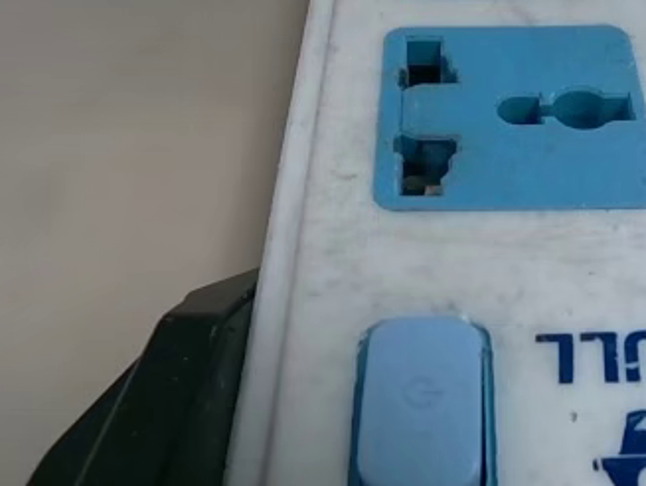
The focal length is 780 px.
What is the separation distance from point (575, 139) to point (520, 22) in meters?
0.023

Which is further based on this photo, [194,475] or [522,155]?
[522,155]

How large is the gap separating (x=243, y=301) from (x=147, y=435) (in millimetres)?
21

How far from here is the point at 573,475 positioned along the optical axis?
0.211 ft

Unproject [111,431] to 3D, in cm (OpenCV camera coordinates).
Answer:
(-1.7, 1.6, 6.7)

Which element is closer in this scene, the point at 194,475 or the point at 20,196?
the point at 194,475

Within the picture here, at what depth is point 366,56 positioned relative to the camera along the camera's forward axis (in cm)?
10.2

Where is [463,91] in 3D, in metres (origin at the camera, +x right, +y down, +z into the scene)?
(0.017, -0.019, 0.094)

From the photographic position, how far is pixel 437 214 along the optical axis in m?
0.083

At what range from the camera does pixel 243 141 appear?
0.449ft

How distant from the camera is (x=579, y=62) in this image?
0.312 feet

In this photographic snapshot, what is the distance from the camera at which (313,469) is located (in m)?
0.068

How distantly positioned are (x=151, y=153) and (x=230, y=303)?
6.3 centimetres

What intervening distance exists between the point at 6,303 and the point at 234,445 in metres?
0.066

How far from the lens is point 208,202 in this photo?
0.129m

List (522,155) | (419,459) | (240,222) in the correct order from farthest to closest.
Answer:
(240,222) → (522,155) → (419,459)

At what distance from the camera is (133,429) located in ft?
0.219

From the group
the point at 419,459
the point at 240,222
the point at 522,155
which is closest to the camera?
the point at 419,459

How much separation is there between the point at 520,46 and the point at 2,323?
3.30 inches

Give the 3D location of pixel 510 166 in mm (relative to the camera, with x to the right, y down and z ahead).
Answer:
(21, -9, 86)

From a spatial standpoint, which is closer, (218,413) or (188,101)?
(218,413)

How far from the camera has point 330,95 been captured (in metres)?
0.098
